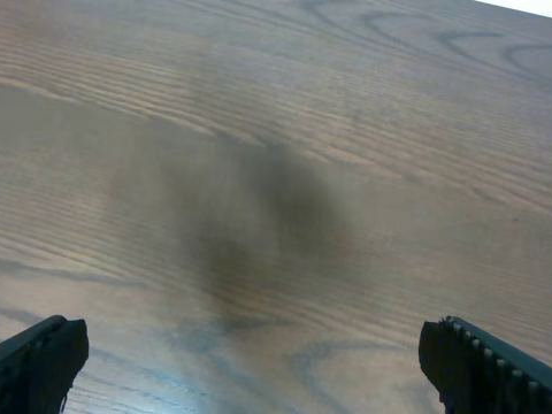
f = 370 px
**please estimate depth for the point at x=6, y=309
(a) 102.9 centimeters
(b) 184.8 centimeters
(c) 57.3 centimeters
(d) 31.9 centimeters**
(d) 31.9 centimeters

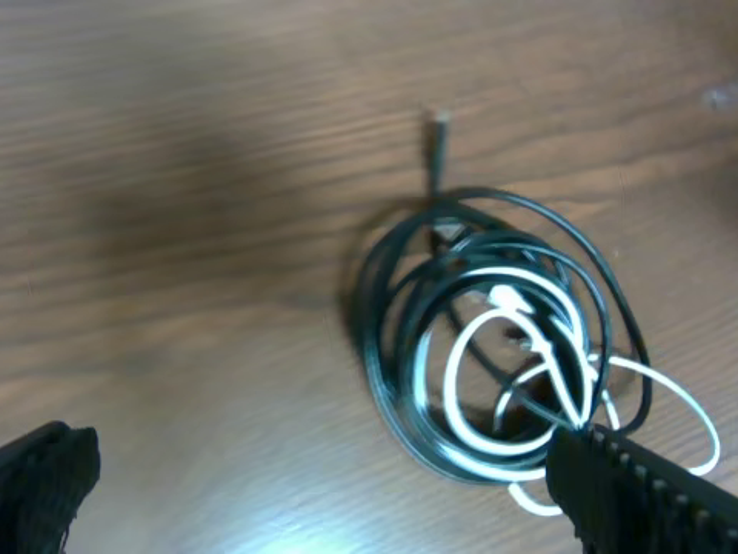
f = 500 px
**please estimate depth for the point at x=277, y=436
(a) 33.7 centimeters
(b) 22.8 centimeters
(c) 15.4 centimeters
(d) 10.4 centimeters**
(b) 22.8 centimeters

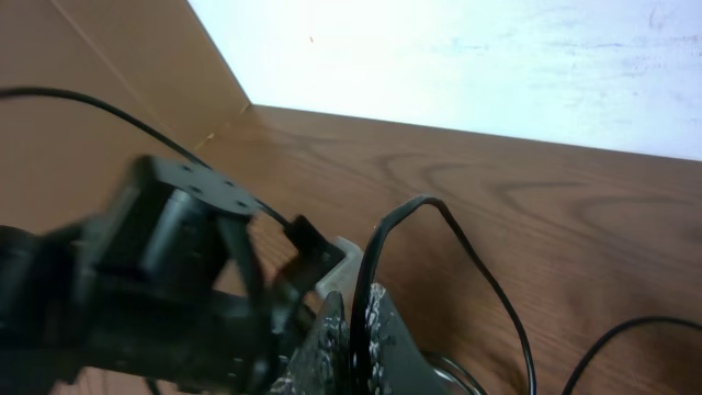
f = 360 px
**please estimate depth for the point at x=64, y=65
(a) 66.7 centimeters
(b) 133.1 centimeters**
(a) 66.7 centimeters

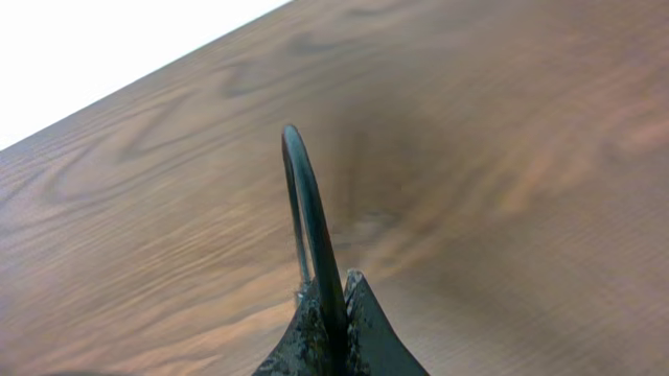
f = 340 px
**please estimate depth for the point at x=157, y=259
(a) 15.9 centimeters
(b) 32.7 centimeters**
(b) 32.7 centimeters

